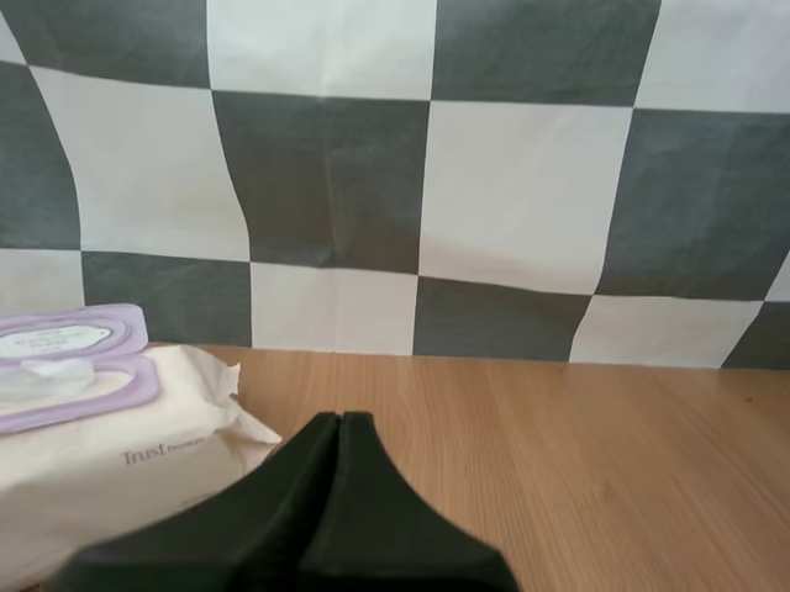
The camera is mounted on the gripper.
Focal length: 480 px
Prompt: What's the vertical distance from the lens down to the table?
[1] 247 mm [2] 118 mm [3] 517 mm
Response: 1

